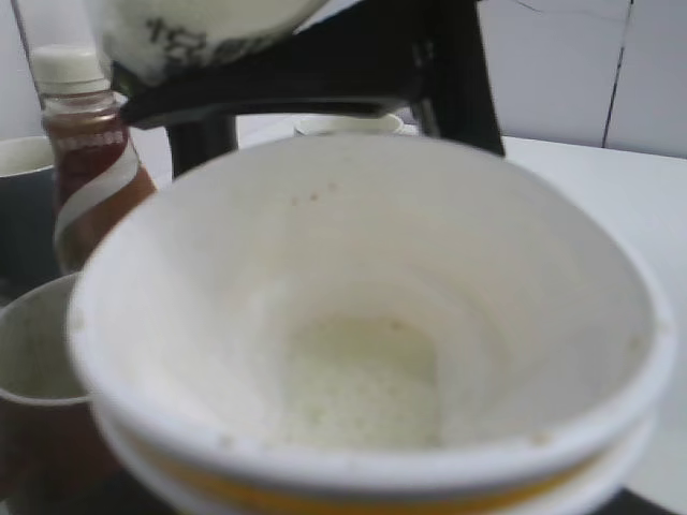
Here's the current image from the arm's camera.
1. For this image, determine the depth of the point at (630, 199).
about 45.6 centimeters
2. Tell me if the point at (575, 46) is beyond 30 centimeters from the camera.
yes
3. Would you say the point at (35, 466) is behind the point at (41, 325), depth-wise, from the camera's view?
no
4. Which one is deeper in the image, the point at (515, 131) or the point at (610, 78)?
the point at (515, 131)
5. Kindly provide the distance between the point at (575, 46) and the point at (610, 78).
about 5.3 centimeters
